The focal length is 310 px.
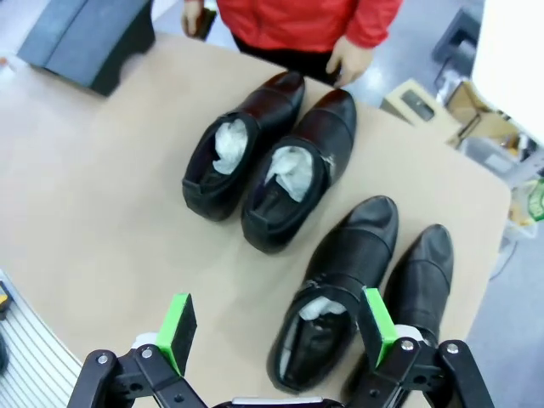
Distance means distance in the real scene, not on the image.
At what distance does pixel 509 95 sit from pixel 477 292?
0.431 m

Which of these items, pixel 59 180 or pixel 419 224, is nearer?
pixel 419 224

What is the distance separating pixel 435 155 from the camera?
1.435 feet

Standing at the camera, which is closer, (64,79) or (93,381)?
(93,381)

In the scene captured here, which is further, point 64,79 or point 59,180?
point 64,79

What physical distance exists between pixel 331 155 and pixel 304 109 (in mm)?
143

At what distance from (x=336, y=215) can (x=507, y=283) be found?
149.8 cm

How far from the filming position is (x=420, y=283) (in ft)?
1.090

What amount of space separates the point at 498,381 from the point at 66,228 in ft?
6.188

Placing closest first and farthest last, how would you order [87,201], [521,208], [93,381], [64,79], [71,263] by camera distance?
[93,381]
[71,263]
[87,201]
[64,79]
[521,208]

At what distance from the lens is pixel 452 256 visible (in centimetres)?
36.4

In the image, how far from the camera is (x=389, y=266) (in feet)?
1.289

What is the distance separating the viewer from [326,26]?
588 mm

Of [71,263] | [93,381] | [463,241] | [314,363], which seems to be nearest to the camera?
[93,381]

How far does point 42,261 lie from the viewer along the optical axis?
429 millimetres

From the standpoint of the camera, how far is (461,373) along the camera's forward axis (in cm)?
7.2

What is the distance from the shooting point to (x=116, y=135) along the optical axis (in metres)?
0.490

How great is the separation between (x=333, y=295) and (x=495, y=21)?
86.1cm

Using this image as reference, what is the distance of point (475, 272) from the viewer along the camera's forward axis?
0.376 meters

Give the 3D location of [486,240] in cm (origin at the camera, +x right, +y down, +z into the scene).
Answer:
(32.8, 4.6, 39.0)

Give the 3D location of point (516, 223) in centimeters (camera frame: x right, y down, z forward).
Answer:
(118.3, 6.3, 115.7)

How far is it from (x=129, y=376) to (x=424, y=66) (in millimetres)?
2082

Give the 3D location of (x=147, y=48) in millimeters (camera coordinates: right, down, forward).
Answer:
(-259, -336, 542)
